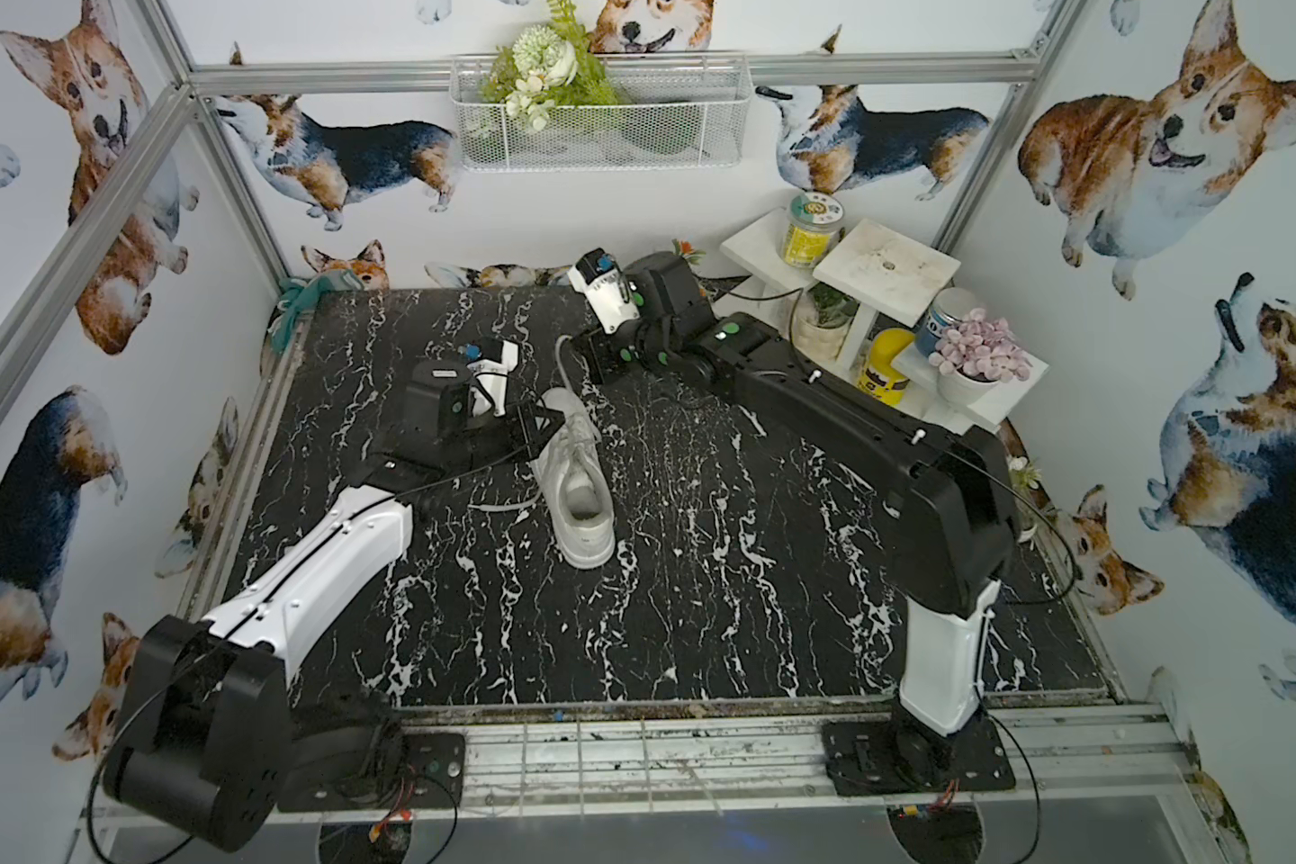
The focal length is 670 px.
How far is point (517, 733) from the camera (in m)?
0.783
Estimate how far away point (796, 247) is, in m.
1.023
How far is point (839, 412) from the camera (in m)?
0.557
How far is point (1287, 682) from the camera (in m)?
0.649
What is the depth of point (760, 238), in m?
1.096
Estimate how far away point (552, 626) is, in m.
0.858
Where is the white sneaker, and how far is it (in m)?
(573, 468), 0.899 m
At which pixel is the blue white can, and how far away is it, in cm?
(949, 307), 87.2 cm
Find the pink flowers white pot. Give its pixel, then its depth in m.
(981, 351), 0.804 m
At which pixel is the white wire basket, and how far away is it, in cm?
(704, 115), 87.0 cm
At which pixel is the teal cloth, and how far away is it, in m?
(298, 294), 1.207 m
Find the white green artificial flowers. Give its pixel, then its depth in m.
(550, 64), 0.790 m
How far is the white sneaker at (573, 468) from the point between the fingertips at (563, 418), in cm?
10.6
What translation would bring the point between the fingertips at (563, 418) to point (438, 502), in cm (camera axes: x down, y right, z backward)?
6.0, -11.3, 18.9
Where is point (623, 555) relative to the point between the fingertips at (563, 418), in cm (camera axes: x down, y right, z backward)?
19.7, 7.8, -9.1
